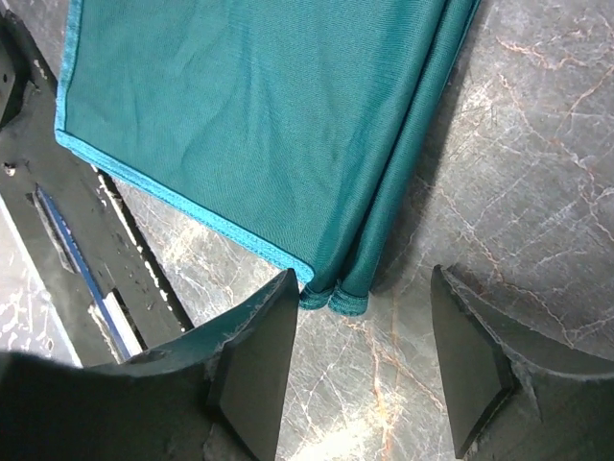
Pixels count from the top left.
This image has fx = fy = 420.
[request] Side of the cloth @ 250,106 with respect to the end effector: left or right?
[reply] Left
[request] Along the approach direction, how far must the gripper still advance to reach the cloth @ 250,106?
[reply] 8.2 centimetres
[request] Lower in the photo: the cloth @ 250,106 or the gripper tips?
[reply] The gripper tips
